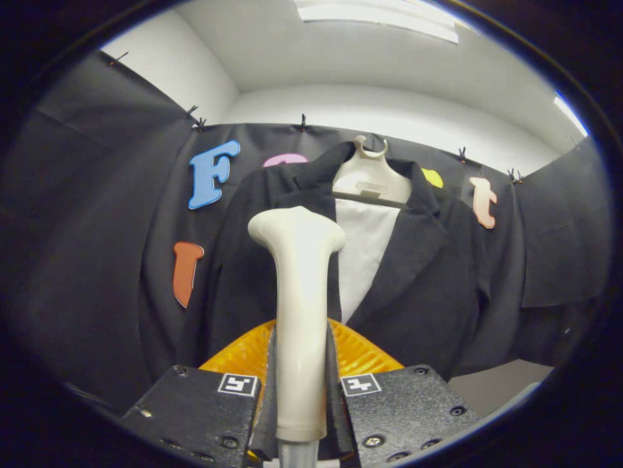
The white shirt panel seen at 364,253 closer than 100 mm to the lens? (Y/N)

N

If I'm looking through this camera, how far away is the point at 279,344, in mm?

Its depth is about 101 mm.

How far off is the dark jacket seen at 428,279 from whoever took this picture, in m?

The camera is 0.224 m from the dark jacket seen at 428,279.

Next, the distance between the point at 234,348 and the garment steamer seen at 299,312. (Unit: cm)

About 4.5 cm.

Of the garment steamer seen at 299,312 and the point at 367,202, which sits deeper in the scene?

That would be the point at 367,202.

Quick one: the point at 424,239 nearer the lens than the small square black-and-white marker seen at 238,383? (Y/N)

N

